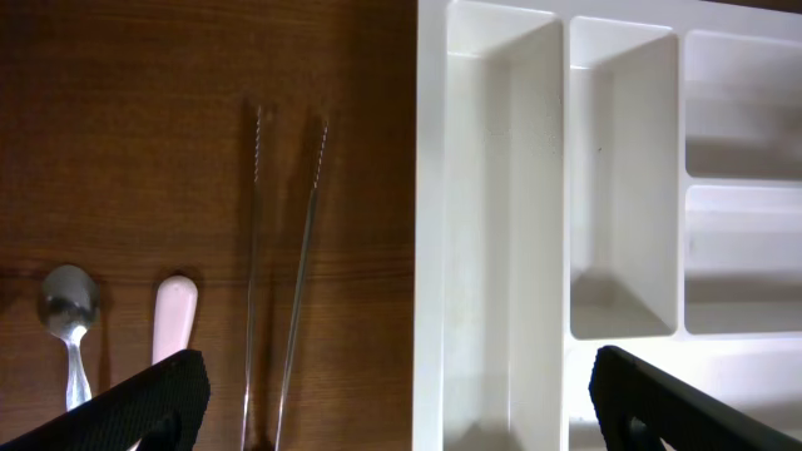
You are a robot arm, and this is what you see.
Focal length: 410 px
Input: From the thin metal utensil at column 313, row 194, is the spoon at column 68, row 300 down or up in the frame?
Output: Down.
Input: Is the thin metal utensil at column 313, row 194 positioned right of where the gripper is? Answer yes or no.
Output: No.
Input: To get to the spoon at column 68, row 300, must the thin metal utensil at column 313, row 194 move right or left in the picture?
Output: Left.
